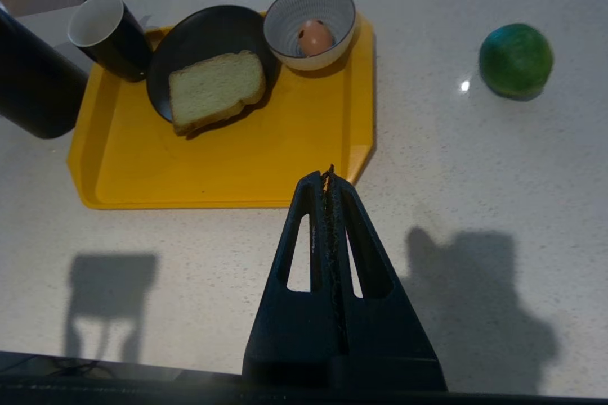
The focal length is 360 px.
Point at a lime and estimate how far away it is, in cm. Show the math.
Pixel: (515, 58)
Edges: (480, 51), (551, 70)
Apparent size = √((551 - 480)² + (70 - 51)²) = 73 px
Real size ≈ 7.4 cm
Depth = focal length · real size / apparent size = 360 · 7.4 / 73 = 36.5 cm
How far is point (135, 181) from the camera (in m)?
0.513
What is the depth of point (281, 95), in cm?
49.5
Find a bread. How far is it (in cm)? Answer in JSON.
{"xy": [217, 89], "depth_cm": 48.4}
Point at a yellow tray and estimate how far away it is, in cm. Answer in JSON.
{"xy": [219, 169], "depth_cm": 48.4}
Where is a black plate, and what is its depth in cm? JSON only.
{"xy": [192, 33], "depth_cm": 54.6}
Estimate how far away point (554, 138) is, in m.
0.394
